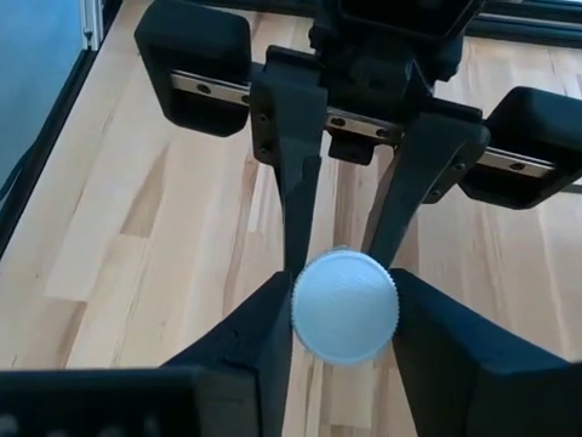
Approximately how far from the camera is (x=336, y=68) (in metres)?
0.149

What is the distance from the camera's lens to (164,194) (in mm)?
417

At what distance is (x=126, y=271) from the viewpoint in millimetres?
379

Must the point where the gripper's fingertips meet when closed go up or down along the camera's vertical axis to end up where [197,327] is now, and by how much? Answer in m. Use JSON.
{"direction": "down", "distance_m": 0.079}

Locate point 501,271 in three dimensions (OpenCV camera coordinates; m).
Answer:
(0.213, 0.053, 0.386)

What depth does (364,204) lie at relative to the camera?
417 mm

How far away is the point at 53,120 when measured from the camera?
0.453 metres

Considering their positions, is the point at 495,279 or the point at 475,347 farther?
the point at 495,279

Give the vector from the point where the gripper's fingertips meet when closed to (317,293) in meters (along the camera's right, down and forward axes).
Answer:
(-0.009, -0.001, -0.016)

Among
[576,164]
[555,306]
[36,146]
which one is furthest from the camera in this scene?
[36,146]

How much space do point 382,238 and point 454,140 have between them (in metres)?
0.048

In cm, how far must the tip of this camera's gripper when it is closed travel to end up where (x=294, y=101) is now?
7.4

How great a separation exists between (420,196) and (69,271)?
0.351 m

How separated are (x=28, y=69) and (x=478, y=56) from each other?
578 millimetres

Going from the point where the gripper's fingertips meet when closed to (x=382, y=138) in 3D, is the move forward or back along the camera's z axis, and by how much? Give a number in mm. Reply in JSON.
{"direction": "forward", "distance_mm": 55}

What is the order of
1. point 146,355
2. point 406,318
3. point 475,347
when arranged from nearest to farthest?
1. point 475,347
2. point 406,318
3. point 146,355

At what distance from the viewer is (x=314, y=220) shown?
1.336 ft

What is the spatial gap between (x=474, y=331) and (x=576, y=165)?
0.122 m

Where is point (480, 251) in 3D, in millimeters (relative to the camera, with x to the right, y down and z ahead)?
(196, 34, 395)

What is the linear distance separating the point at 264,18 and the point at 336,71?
1.482 ft

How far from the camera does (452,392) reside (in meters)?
0.065

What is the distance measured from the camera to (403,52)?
0.150m

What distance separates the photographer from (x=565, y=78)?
1.661 feet

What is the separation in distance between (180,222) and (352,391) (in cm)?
23.0

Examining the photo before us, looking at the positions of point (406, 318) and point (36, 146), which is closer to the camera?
point (406, 318)

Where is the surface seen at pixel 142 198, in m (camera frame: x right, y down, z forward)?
(-0.154, -0.021, 0.414)
